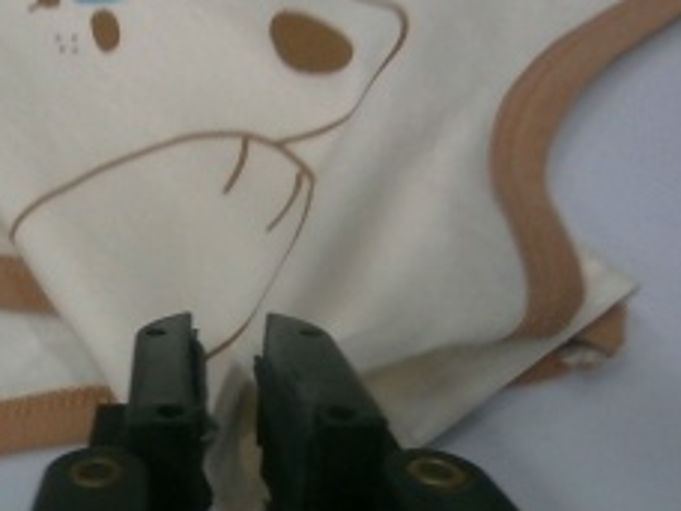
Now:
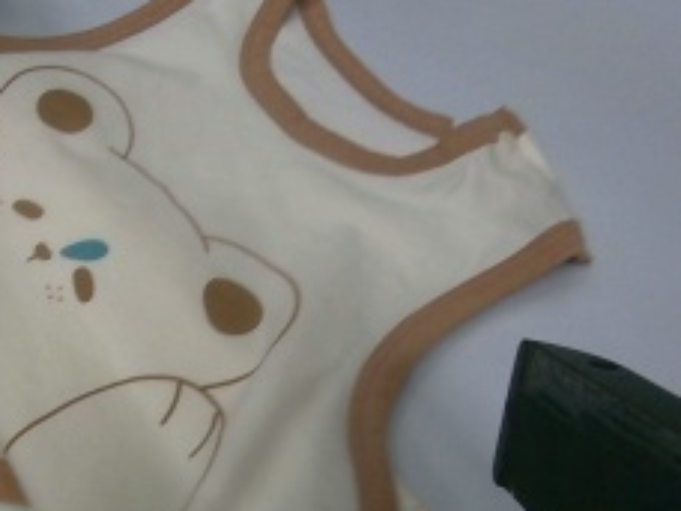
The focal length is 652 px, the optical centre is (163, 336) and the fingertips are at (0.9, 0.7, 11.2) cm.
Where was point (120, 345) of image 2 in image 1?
[161, 97]
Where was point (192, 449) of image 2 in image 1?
[271, 219]
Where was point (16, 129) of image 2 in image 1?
out of view
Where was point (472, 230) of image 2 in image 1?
out of view
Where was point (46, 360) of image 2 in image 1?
[60, 121]
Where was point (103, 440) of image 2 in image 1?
[145, 214]
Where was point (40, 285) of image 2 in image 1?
[47, 36]
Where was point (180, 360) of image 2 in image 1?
[244, 110]
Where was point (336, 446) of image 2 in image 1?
[477, 197]
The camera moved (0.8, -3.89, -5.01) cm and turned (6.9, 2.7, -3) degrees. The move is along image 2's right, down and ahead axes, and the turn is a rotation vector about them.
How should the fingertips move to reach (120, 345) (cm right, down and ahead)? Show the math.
Match in image 1: (161, 97)
Lens distortion: small
With the camera's turn undone = (161, 97) rotated by (-6.9, -2.7, 3) degrees = (141, 182)
Disparity in y = 182 − 345 = -163 px
Pixels from centre = 182 − 336 = -154 px
Depth = (focal length × move down − pixels from centre × move ahead) / disparity = (652 × (-3.89) − (-154) × (-5.01)) / (-163) = (-2536.28 − 771.54) / (-163) = -3307.82 / (-163) = 20.3 cm
Right of the camera = (x − centre x) × depth / focal length = (120 − 163) × 20.3 / 652 = -1.3 cm
Down from the camera = (y − centre y) × depth / focal length = (345 − 336) × 20.3 / 652 = 0.3 cm
From the fingertips = (right, down, depth) − fingertips = (-1.3, 0.3, 20.3) − (0.9, 0.7, 11.2) = (-2.2, -0.4, 9.1) cm
If I closed now, would that point be between the fingertips? no
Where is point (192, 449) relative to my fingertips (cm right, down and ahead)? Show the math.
Match in image 1: (271, 219)
Lens distortion: small
With the camera's turn undone = (271, 219) rotated by (-6.9, -2.7, 3) degrees = (242, 304)
Disparity in y = 304 − 449 = -145 px
Pixels from centre = 304 − 336 = -32 px
Depth = (focal length × move down − pixels from centre × move ahead) / disparity = (652 × (-3.89) − (-32) × (-5.01)) / (-145) = (-2536.28 − 160.32) / (-145) = -2696.6 / (-145) = 18.6 cm
Right of the camera = (x − centre x) × depth / focal length = (192 − 163) × 18.6 / 652 = 0.8 cm
Down from the camera = (y − centre y) × depth / focal length = (449 − 336) × 18.6 / 652 = 3.2 cm
From the fingertips = (right, down, depth) − fingertips = (0.8, 3.2, 18.6) − (0.9, 0.7, 11.2) = (-0.1, 2.5, 7.4) cm
If I closed now, would that point be between the fingertips? no
